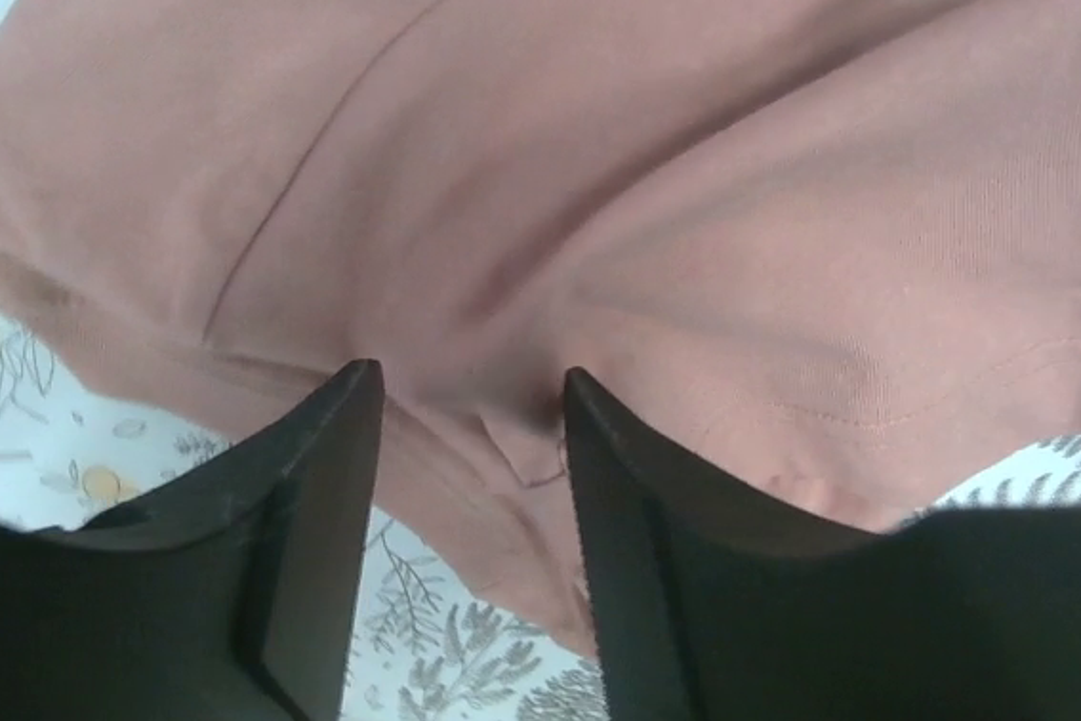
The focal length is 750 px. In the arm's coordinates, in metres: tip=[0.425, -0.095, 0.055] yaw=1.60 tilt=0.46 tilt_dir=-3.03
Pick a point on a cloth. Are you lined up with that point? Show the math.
Cloth: pixel (706, 115)
Spot straight below the gripper: (473, 309)
Gap right in the picture ≈ 0.049 m
Gap up in the picture ≈ 0.047 m
Picture right, in the arm's axes = (cos(yaw), sin(yaw)) = (cos(1.60), sin(1.60)) = (-0.029, 1.000)
Picture up, in the arm's axes = (-sin(yaw), cos(yaw)) = (-1.000, -0.029)
Move = gap right · picture right + gap up · picture up = 0.049 · (-0.029, 1.000) + 0.047 · (-1.000, -0.029) = (-0.048, 0.048) m
Goal = tip + move = (0.425, -0.095) + (-0.048, 0.048) = (0.377, -0.047) m
Length of the move = √((-0.048)² + 0.048²) = 0.068 m
Lined up (within 0.02 m)? 0.068 ≥ 0.02, so no
